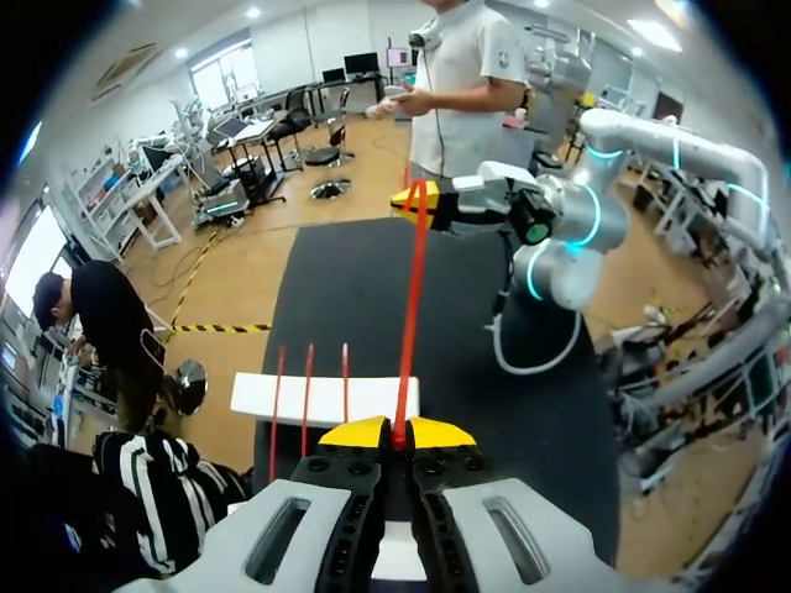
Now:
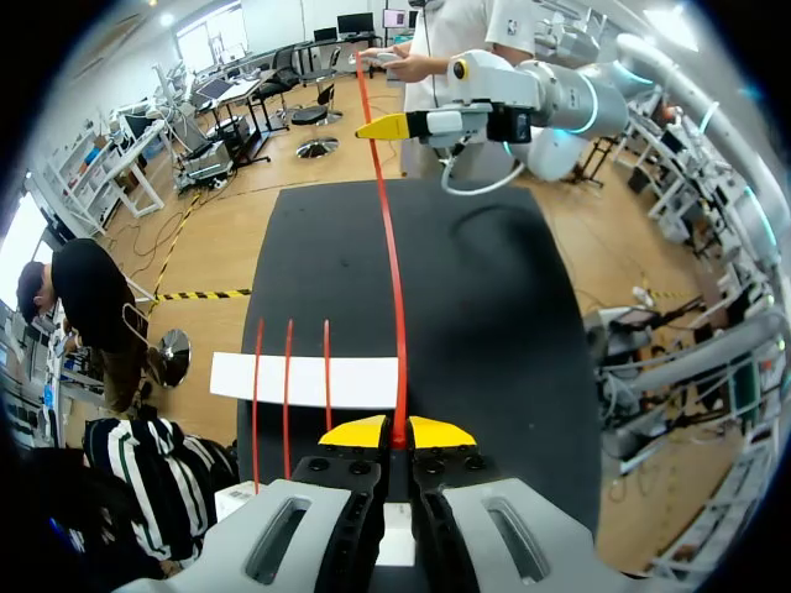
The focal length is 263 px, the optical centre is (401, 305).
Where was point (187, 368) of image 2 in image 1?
[203, 398]
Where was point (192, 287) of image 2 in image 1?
[209, 320]
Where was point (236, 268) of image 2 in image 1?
[253, 304]
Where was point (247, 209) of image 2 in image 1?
[264, 247]
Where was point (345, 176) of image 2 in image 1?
[359, 214]
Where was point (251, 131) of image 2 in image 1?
[266, 171]
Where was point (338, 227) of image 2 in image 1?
[354, 262]
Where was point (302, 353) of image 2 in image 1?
[322, 374]
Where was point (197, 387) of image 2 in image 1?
[212, 416]
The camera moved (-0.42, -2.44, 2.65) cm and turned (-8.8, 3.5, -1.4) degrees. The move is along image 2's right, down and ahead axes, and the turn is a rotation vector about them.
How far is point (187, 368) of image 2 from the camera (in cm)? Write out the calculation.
Same point in image 1: (203, 398)
Lens distortion: too large to triangulate
Depth ≈ 112.9 cm
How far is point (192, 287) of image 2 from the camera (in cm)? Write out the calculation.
Same point in image 1: (209, 320)
Lens distortion: too large to triangulate
Depth ≈ 133.8 cm
